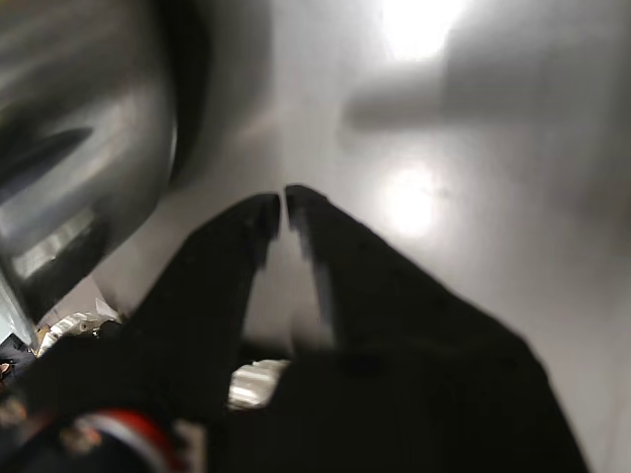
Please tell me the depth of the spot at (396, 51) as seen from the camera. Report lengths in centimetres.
Depth: 11.3 centimetres.

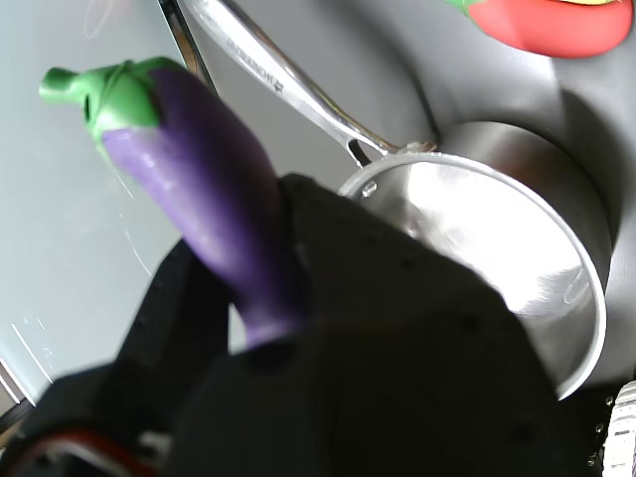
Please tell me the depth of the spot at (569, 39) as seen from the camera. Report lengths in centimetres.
Depth: 18.3 centimetres.

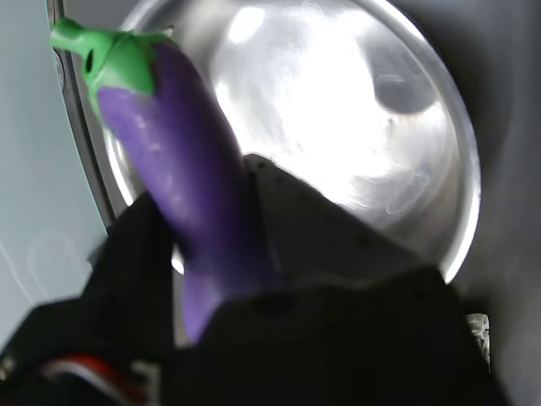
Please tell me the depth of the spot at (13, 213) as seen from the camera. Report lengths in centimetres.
Depth: 36.1 centimetres.

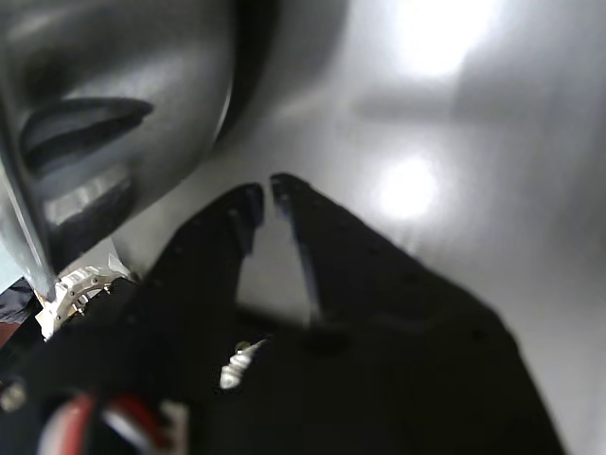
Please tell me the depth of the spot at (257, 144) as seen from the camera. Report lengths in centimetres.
Depth: 17.5 centimetres.

